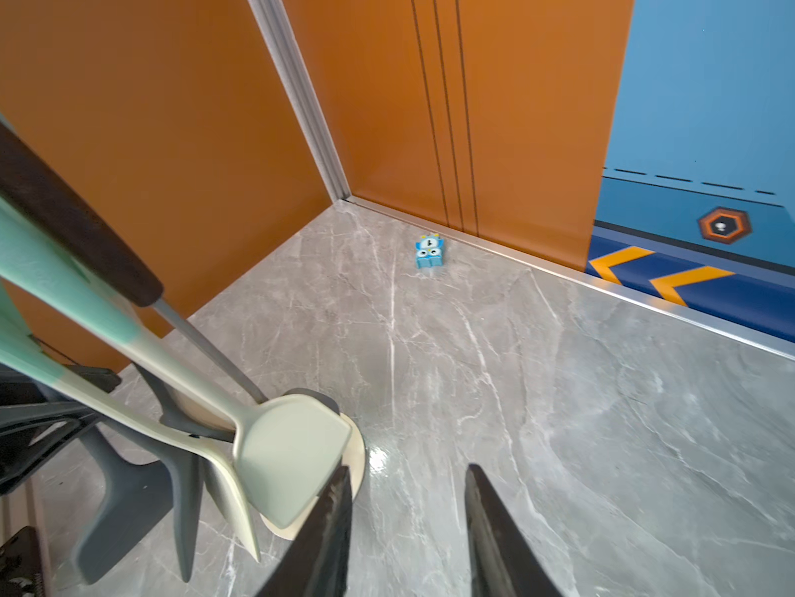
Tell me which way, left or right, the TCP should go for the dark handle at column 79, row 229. left
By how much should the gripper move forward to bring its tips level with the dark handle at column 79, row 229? roughly 89 millimetres
